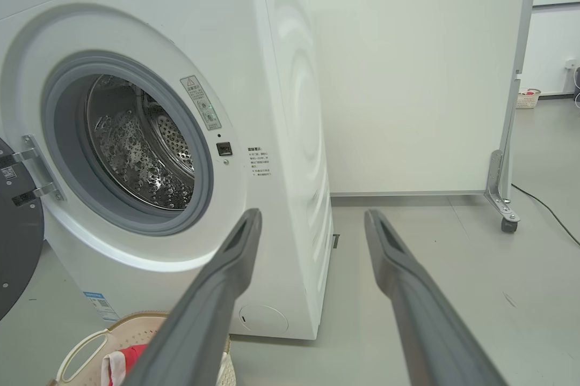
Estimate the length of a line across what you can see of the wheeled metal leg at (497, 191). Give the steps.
Real size ≈ 24.4 cm
Edge pixels: (490, 161), (508, 232)
Apparent size = √((508 - 490)² + (232 - 161)²) = 73 px
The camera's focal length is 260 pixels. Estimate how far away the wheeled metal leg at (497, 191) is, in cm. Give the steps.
Distance = focal length · real size / apparent size = 260 · 24.4 / 73 = 86.9 cm
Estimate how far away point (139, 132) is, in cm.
67.5
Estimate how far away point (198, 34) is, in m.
0.309
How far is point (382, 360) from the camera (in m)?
0.520
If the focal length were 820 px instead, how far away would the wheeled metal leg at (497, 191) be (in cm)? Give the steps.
Distance = focal length · real size / apparent size = 820 · 24.4 / 73 = 274.1 cm
